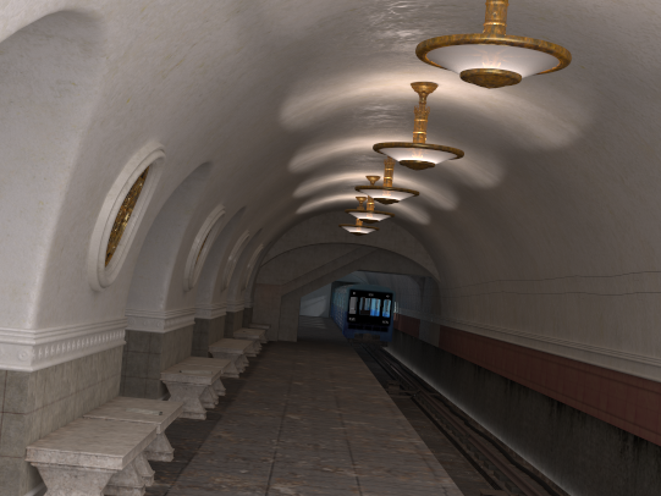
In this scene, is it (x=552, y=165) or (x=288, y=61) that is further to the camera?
(x=552, y=165)

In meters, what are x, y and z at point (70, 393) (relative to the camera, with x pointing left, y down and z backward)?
(1.88, 1.06, -7.76)

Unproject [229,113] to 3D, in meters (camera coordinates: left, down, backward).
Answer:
(0.92, -1.22, -9.83)

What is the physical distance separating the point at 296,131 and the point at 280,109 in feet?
6.99

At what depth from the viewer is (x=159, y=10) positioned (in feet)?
19.4

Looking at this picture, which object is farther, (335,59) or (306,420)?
(306,420)

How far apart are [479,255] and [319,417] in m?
9.80

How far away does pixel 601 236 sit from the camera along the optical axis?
13.5 metres

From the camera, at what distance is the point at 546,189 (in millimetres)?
14636

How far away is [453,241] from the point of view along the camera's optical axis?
25214 mm

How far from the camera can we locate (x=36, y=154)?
635cm

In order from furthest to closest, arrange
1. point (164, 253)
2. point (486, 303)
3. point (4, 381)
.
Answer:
point (486, 303)
point (164, 253)
point (4, 381)

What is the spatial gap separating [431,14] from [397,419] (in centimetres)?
697

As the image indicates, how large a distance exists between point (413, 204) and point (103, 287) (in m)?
17.1

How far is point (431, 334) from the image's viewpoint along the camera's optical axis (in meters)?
34.0

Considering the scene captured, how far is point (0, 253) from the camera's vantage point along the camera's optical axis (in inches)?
258

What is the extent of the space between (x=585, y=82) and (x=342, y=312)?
132 ft

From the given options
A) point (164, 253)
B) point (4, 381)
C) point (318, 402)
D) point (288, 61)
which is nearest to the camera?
point (4, 381)

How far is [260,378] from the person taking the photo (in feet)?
62.6

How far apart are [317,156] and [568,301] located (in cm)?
447

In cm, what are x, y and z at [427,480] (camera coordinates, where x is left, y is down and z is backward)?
(-87, 211, -984)

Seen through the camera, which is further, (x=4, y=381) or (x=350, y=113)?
(x=350, y=113)

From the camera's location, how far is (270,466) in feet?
32.2
